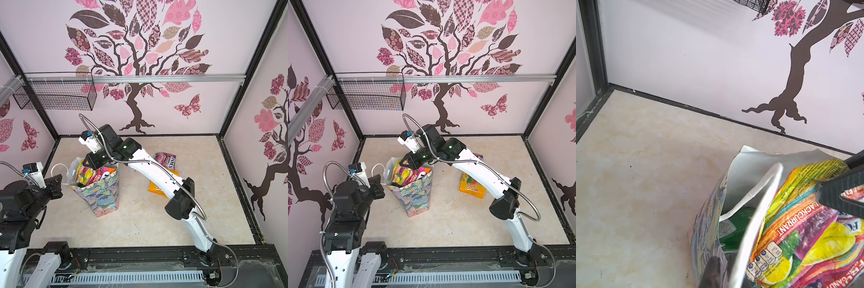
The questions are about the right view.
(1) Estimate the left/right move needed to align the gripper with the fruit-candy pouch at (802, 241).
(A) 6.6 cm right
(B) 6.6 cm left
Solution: (A)
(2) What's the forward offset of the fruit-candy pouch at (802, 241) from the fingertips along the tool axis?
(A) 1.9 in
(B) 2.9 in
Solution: (A)
